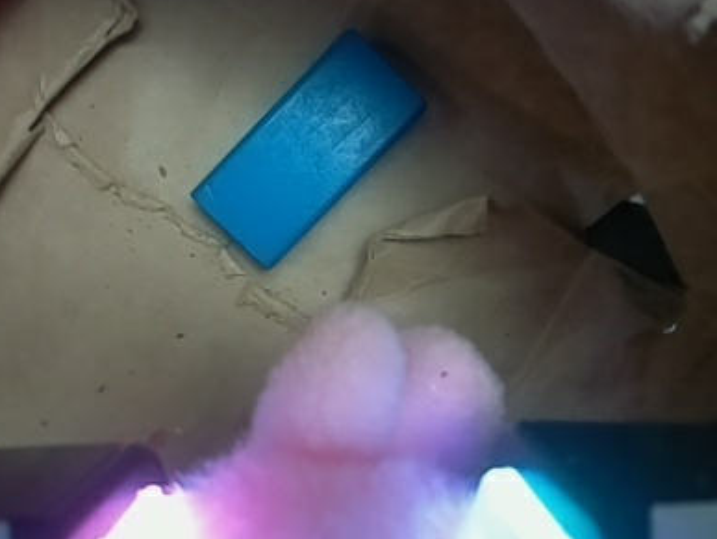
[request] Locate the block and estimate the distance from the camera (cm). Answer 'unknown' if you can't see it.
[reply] <308, 147>, 17.7 cm
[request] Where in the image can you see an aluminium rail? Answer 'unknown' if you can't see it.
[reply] unknown
